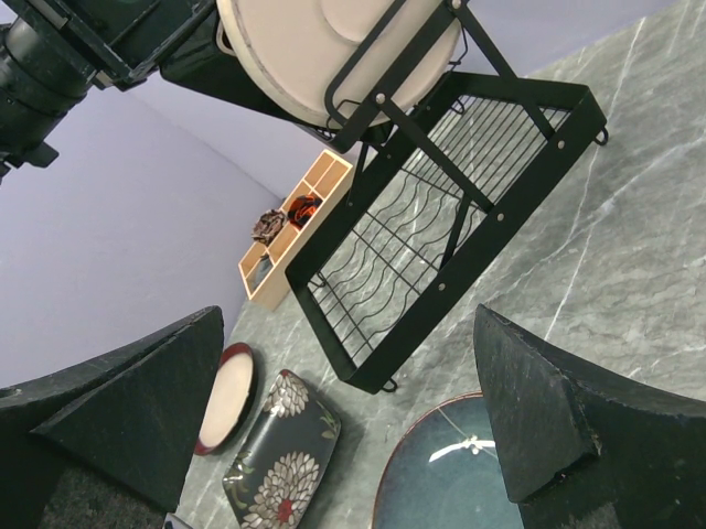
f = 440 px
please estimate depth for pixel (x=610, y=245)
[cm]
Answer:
Around 41 centimeters.
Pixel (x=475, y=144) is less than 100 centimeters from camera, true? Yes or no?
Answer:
yes
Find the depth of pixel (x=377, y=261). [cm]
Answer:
Maybe 65 centimeters.
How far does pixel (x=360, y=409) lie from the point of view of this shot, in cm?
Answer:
Estimated at 54 centimeters.
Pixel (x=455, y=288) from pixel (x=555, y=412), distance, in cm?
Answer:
Estimated: 39 centimeters.
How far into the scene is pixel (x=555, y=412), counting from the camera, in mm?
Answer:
Pixel (x=555, y=412) sits about 83 millimeters away.
